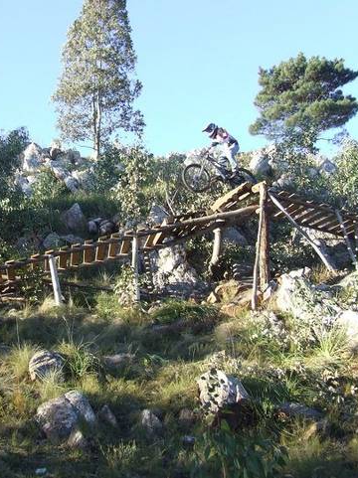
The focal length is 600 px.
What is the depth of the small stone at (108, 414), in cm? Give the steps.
Opposite edges: (102, 406), (117, 427)
Real size ≈ 33.5 cm
Size in pixels = √((117 − 102)² + (427 − 406)²) = 26 px
Distance from the camera = focal length × real size ÷ size in pixels = 600 × 33.5 ÷ 26 = 773.1 cm
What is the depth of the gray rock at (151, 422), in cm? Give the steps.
Opposite edges: (141, 410), (159, 434)
Real size ≈ 36.8 cm
Size in pixels = √((159 − 141)² + (434 − 410)²) = 30 px
Distance from the camera = focal length × real size ÷ size in pixels = 600 × 36.8 ÷ 30 = 736.0 cm
